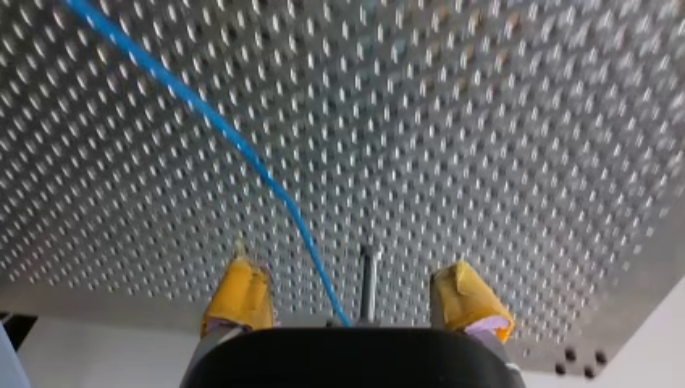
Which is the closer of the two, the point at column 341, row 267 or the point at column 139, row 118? the point at column 139, row 118
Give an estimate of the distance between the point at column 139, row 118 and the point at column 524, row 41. 25.1 cm
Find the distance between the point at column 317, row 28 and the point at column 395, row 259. 20.9 cm
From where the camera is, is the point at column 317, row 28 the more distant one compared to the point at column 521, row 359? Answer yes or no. no
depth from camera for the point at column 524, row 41 27.3 cm
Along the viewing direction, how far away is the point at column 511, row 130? 31.4 cm
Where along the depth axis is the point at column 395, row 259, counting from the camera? 41.5 cm
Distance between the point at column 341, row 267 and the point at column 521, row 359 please 22.4 cm
